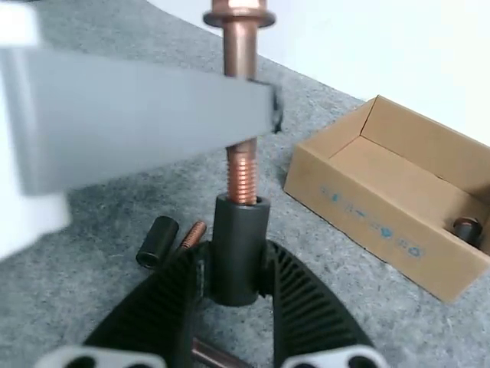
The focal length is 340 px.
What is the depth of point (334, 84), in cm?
48.2
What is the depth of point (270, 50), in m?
0.517
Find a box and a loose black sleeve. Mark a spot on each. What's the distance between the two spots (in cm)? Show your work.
Box: at (383, 202), depth ≈ 24.0 cm
Loose black sleeve: at (157, 240), depth ≈ 22.9 cm
Gap in the image plane ≈ 15.6 cm
Depth gap = 24.0 - 22.9 = 1.1 cm
Straight-line distance = sqrt(gap in the image plane^2 + depth gap^2) = sqrt(15.6^2 + 1.1^2) = 15.6 cm
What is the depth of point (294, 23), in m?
0.477
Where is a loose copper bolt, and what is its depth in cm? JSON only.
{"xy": [192, 234], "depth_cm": 24.6}
